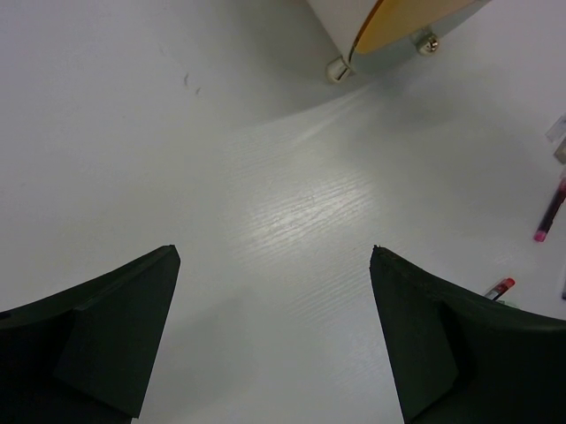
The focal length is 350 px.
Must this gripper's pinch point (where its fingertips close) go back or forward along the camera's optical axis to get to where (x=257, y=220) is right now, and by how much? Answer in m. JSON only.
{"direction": "forward", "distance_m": 0.195}

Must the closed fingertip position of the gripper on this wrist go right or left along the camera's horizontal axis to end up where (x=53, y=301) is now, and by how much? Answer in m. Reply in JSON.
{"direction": "left", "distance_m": 0.053}

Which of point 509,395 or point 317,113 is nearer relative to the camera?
point 509,395

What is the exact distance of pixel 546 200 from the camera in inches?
16.97

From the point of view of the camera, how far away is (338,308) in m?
0.35

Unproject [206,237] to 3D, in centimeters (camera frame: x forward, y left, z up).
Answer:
(33.1, 7.6, -2.4)

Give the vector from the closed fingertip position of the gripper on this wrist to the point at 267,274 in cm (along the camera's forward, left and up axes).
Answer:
(18.9, 1.2, -4.2)

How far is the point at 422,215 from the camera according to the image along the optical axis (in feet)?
1.27

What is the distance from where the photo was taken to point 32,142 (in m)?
0.31

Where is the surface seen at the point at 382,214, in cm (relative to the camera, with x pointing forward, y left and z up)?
(37.7, -10.4, -0.2)

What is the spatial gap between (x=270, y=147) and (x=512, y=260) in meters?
0.31

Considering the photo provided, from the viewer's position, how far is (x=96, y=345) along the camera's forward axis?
0.09 meters

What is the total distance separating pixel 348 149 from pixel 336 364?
0.730 ft

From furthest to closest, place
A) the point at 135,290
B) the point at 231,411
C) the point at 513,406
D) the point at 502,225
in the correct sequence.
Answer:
1. the point at 502,225
2. the point at 231,411
3. the point at 135,290
4. the point at 513,406

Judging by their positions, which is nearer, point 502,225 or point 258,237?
point 258,237

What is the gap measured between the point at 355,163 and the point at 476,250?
17.3cm

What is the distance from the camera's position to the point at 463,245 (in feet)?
1.29

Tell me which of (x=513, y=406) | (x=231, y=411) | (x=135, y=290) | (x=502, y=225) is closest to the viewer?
(x=513, y=406)

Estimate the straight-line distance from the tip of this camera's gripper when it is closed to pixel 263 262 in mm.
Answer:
193

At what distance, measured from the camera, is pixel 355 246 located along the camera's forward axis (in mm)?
363

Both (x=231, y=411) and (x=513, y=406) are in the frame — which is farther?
(x=231, y=411)

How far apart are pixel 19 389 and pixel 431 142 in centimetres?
42.2

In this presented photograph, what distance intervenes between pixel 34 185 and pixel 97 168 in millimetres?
54

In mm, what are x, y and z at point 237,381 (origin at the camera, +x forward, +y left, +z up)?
(316, 45, -155)

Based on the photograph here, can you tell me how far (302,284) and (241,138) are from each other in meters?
0.16

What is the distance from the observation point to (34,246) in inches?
11.70

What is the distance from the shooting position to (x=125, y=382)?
0.10 meters
